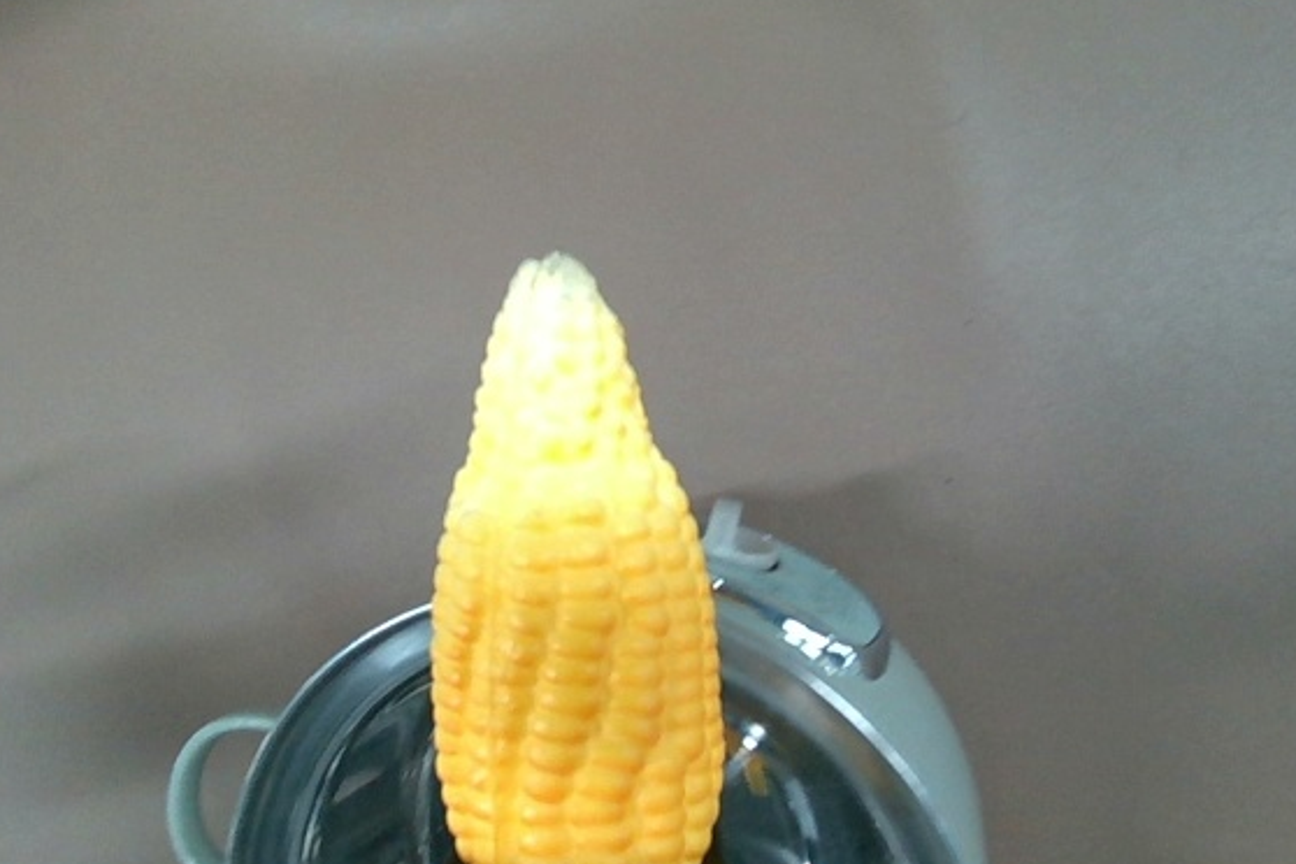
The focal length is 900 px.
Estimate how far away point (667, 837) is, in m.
0.121
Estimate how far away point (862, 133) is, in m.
0.343
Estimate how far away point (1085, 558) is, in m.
0.338
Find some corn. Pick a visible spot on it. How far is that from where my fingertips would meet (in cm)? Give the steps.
Where the fingertips would meet: pixel (594, 858), depth: about 16.4 cm
Corn: pixel (572, 609), depth: about 11.3 cm
Forward = object depth - fingertip depth = 11.3 - 16.4 = -5.1 cm
Right of the fingertips: about 0.1 cm
Down from the fingertips: about -5.0 cm
Straight-line distance = sqrt(forward^2 + right^2 + down^2) = sqrt((-5.1)^2 + 0.1^2 + (-5.0)^2) = 7.1 cm
